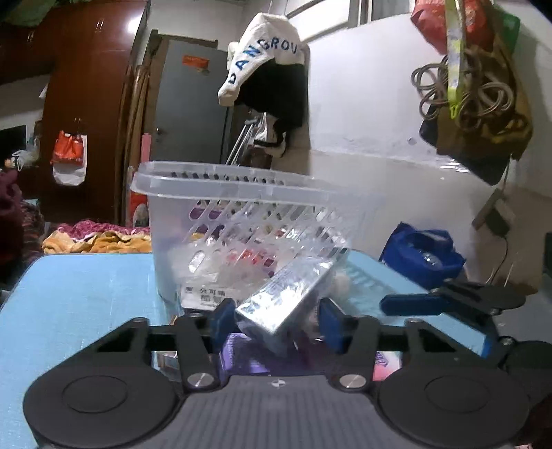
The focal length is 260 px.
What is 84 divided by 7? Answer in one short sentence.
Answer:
84 divided by 7 is 12.
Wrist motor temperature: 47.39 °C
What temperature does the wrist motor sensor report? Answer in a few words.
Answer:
47.39 °C
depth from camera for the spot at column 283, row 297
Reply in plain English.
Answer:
It's about 5.8 inches away.
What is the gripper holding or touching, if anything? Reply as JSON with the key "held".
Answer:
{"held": "a shiny silver and white item with printing on it"}
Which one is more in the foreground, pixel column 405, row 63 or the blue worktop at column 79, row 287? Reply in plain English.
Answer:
The blue worktop at column 79, row 287 is closer.
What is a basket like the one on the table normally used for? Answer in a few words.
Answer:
Storing or carrying small items.
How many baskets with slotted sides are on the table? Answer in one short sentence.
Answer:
There is one basket with slotted sides on the table.
